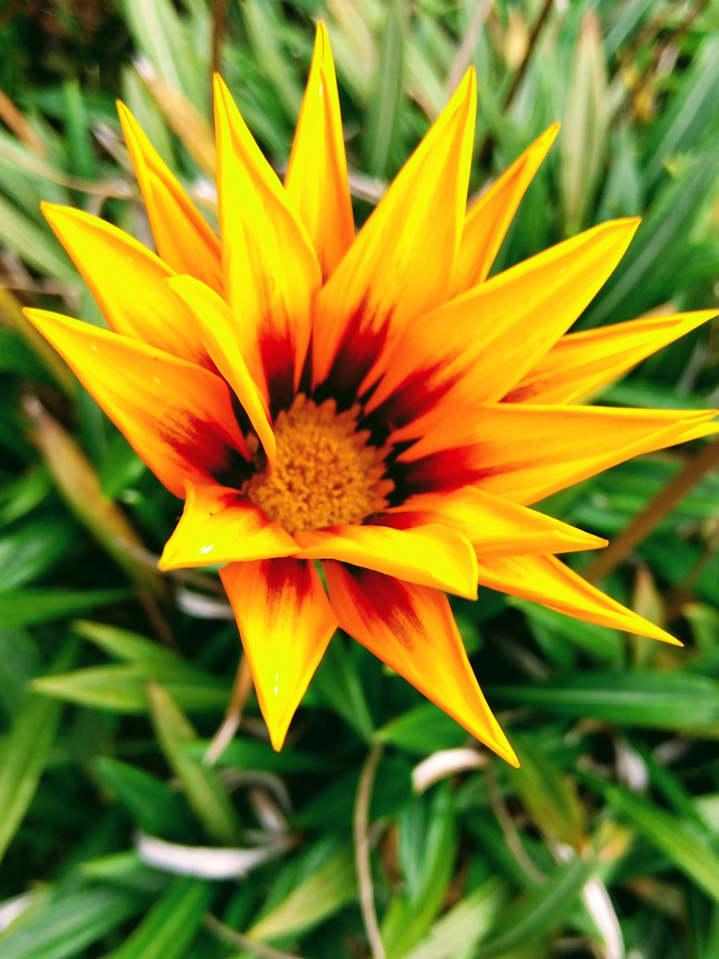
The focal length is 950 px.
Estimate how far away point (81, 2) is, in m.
0.178
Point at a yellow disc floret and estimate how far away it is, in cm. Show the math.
Location: (320, 469)
Endpoints: (278, 521), (359, 408)
Apparent span = √((359 - 278)² + (521 - 408)²) = 139 px
Actual span ≈ 1.7 cm
Distance from the camera = focal length · actual span / apparent span = 950 · 1.7 / 139 = 11.6 cm
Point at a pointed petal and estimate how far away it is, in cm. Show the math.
Location: (264, 253)
Endpoints: (218, 78), (289, 403)
Apparent span = √((289 - 218)² + (403 - 78)²) = 333 px
Actual span ≈ 3.1 cm
Distance from the camera = focal length · actual span / apparent span = 950 · 3.1 / 333 = 8.8 cm
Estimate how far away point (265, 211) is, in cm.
8.8
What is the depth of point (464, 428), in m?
0.097
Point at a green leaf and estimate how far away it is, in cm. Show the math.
Location: (131, 688)
Endpoints: (33, 684), (227, 693)
Apparent span = √((227 - 33)² + (693 - 684)²) = 194 px
Actual span ≈ 2.6 cm
Distance from the camera = focal length · actual span / apparent span = 950 · 2.6 / 194 = 12.7 cm
